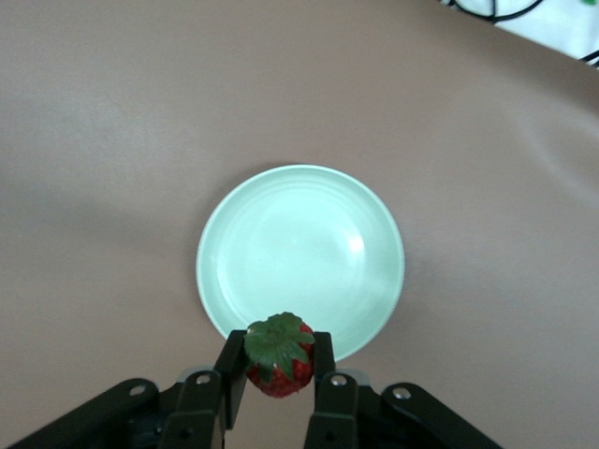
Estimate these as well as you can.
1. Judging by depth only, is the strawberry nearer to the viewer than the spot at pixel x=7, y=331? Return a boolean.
true
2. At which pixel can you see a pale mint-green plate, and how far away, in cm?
x=300, y=245, 37 cm
